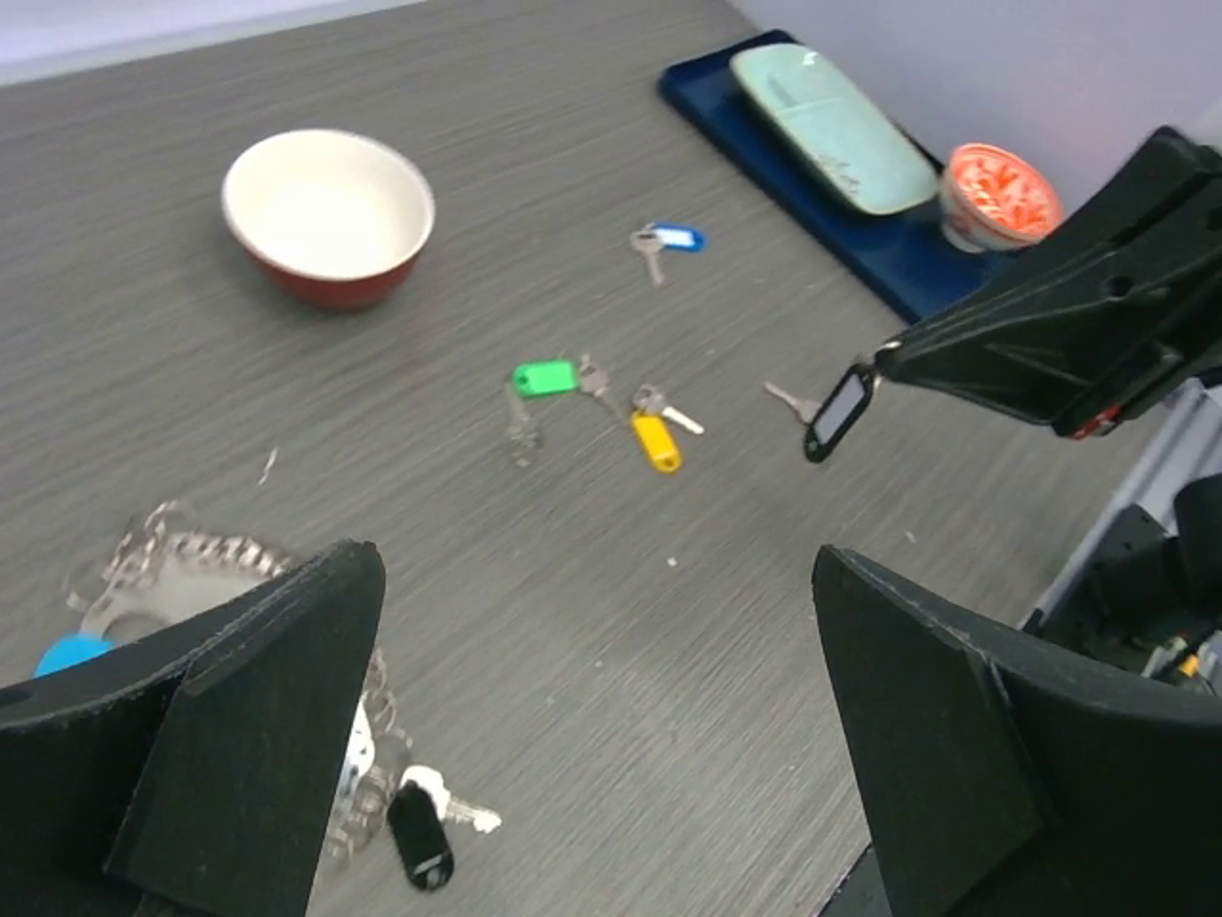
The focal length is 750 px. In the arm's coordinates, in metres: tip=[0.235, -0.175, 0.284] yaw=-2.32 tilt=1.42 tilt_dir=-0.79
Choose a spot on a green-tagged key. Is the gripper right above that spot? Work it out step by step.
Green-tagged key: at (548, 377)
Going straight down, the gripper lands at: (455, 766)
Gap right in the image ≈ 0.036 m
Gap up in the image ≈ 0.240 m
Image right, in the arm's axes = (cos(yaw), sin(yaw)) = (cos(-2.32), sin(-2.32)) = (-0.681, -0.732)
Image up, in the arm's axes = (-sin(yaw), cos(yaw)) = (0.732, -0.681)
Move = gap right × image right + gap up × image up = 0.036 × (-0.681, -0.732) + 0.240 × (0.732, -0.681) = (0.151, -0.190) m
New position = tip + move = (0.235, -0.175) + (0.151, -0.190) = (0.386, -0.365) m
Distance to move = √(0.151² + (-0.190)²) = 0.243 m
Lined up (within 0.02 m)? 0.243 ≥ 0.02, so no
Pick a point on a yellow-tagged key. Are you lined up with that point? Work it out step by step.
Yellow-tagged key: at (659, 447)
Going straight down, the gripper lands at: (455, 766)
Gap right in the image ≈ 0.113 m
Gap up in the image ≈ 0.200 m
Image right, in the arm's axes = (cos(yaw), sin(yaw)) = (cos(-2.32), sin(-2.32)) = (-0.681, -0.732)
Image up, in the arm's axes = (-sin(yaw), cos(yaw)) = (0.732, -0.681)
Move = gap right × image right + gap up × image up = 0.113 × (-0.681, -0.732) + 0.200 × (0.732, -0.681) = (0.069, -0.219) m
New position = tip + move = (0.235, -0.175) + (0.069, -0.219) = (0.304, -0.394) m
Distance to move = √(0.069² + (-0.219)²) = 0.230 m
Lined up (within 0.02 m)? 0.230 ≥ 0.02, so no
